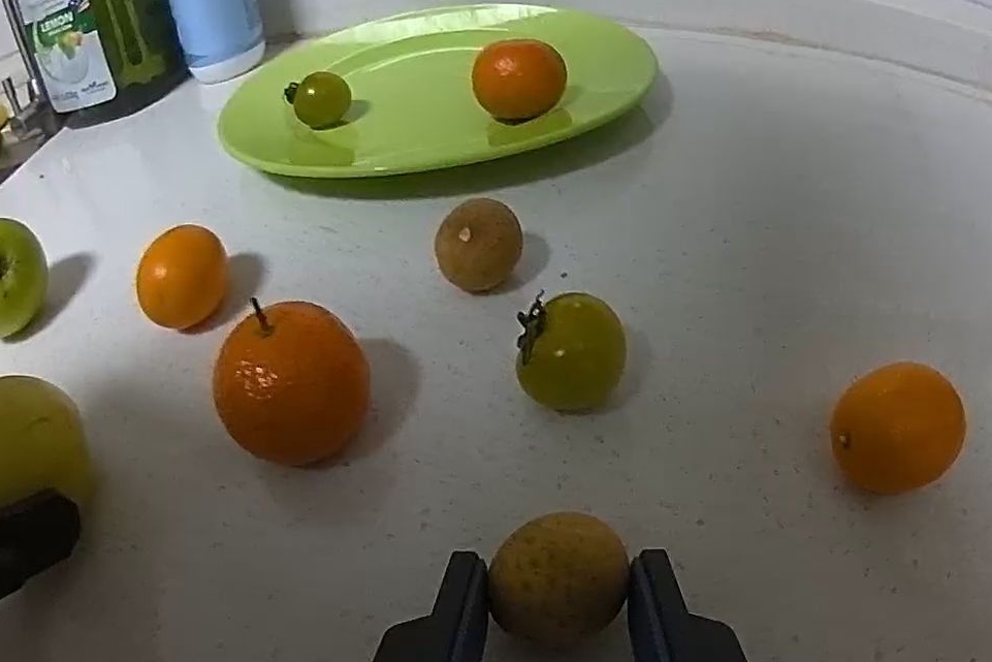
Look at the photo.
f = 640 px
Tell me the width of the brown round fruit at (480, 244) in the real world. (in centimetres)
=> 2.6 centimetres.
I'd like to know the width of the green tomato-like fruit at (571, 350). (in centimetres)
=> 2.7 centimetres.
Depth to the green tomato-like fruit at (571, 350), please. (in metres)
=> 0.150 metres.
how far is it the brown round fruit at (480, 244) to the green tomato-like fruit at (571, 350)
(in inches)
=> 2.1 inches.
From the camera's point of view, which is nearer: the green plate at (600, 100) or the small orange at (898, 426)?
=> The small orange.
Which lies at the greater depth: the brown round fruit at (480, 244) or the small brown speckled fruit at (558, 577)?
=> The brown round fruit.
